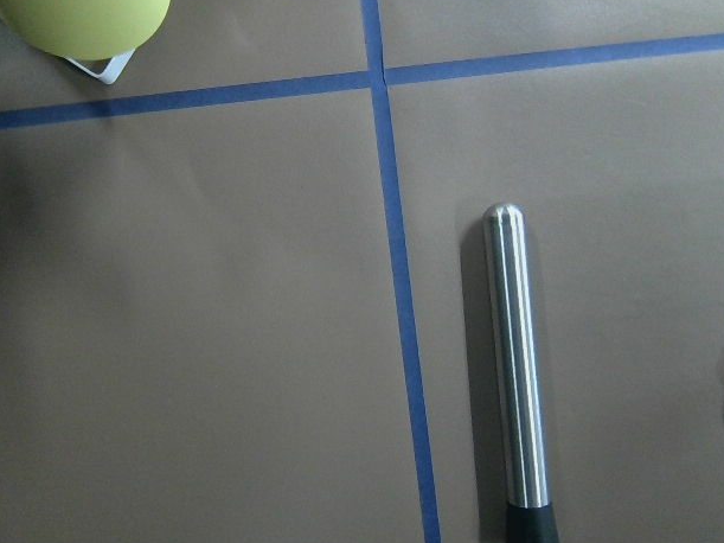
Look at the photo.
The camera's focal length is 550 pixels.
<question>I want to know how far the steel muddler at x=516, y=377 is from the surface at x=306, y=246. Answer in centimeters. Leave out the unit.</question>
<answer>14.3</answer>
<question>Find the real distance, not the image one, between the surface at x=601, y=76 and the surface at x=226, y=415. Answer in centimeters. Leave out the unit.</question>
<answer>29.9</answer>
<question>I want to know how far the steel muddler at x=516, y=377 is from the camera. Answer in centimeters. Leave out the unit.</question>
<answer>31.7</answer>
